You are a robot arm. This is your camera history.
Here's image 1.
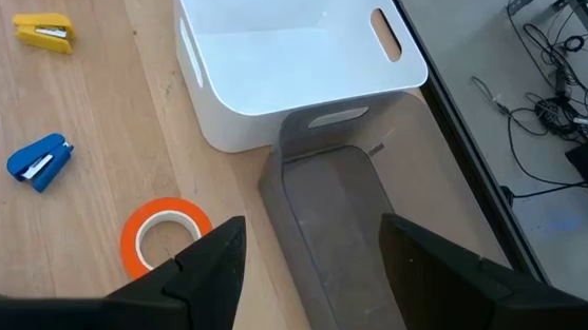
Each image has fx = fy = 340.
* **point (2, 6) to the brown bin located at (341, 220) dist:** 33.4 centimetres
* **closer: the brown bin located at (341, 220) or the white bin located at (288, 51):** the brown bin
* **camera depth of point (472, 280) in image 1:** 6.5 centimetres
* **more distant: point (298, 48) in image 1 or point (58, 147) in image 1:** point (298, 48) in image 1
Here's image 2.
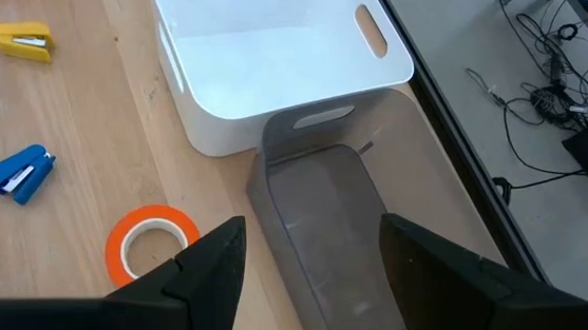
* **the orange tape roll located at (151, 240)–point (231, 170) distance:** 8.5 centimetres
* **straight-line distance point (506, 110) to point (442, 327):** 223.3 centimetres
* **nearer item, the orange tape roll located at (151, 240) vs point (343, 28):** the orange tape roll located at (151, 240)
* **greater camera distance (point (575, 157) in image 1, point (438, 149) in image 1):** point (575, 157) in image 1
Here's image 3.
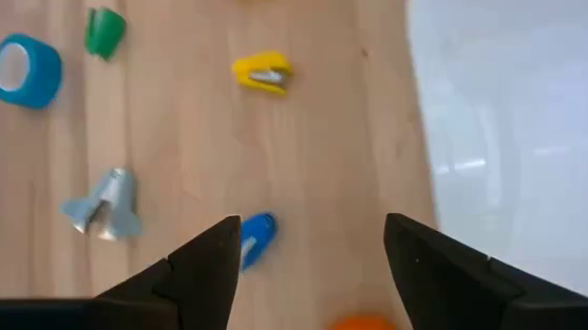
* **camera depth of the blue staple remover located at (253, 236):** 21.2 centimetres
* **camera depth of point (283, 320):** 21.8 centimetres
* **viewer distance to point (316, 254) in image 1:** 28.9 centimetres
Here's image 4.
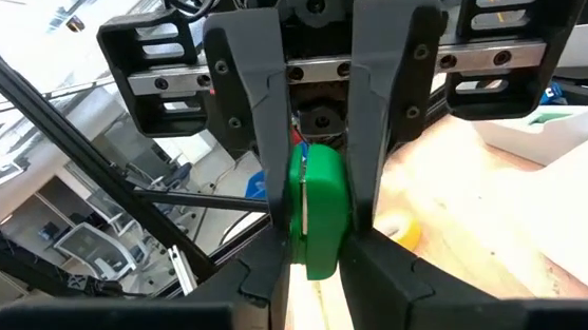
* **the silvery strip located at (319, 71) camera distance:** 14.5 centimetres
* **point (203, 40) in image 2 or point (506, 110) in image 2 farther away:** point (506, 110) in image 2
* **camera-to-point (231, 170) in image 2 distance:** 29.0 centimetres
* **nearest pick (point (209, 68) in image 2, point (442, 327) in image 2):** point (442, 327) in image 2
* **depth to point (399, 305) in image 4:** 6.2 centimetres
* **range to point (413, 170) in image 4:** 53.3 centimetres
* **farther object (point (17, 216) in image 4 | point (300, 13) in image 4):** point (17, 216) in image 4
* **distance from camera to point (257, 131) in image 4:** 10.2 centimetres
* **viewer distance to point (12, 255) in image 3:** 30.2 centimetres
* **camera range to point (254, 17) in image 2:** 33.5 centimetres
